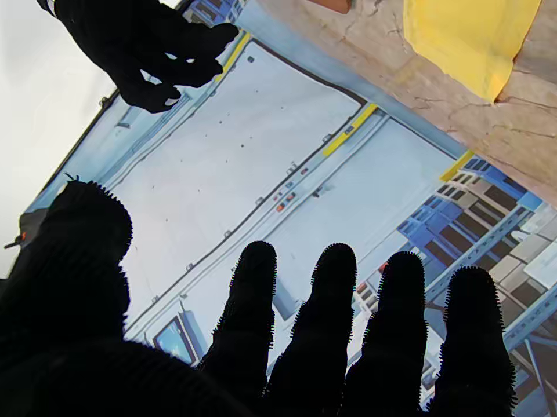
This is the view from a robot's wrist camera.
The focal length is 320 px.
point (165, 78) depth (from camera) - 28.8 cm
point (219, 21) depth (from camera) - 100.0 cm
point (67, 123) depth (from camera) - 124.8 cm
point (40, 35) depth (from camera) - 110.8 cm
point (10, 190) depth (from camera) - 132.5 cm
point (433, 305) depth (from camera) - 42.1 cm
